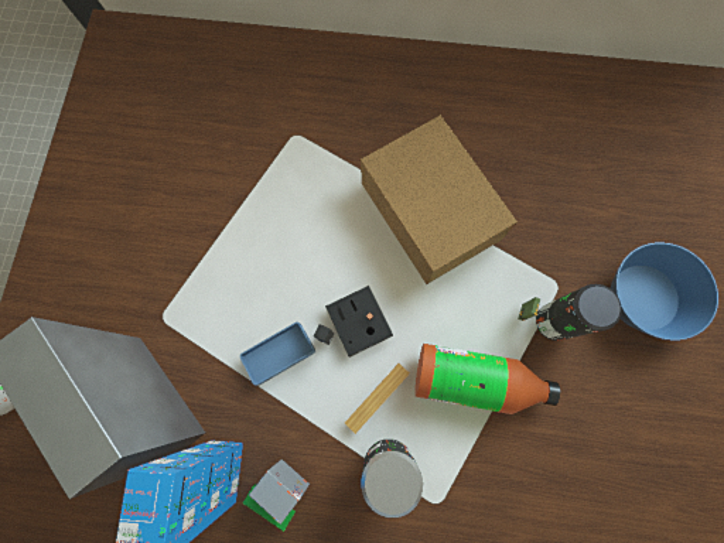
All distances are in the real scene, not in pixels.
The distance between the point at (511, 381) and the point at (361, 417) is 19.7 centimetres.
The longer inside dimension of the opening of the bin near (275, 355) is 8.8 centimetres.
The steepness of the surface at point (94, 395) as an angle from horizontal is 90°.
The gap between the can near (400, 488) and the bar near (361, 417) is 2.6 centimetres.
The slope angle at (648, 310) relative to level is 0°.
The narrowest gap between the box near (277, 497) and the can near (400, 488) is 7.3 centimetres.
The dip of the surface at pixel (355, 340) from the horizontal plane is 1°.
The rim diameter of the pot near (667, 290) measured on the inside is 12.5 centimetres.
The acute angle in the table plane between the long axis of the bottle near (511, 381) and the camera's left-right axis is 10°.
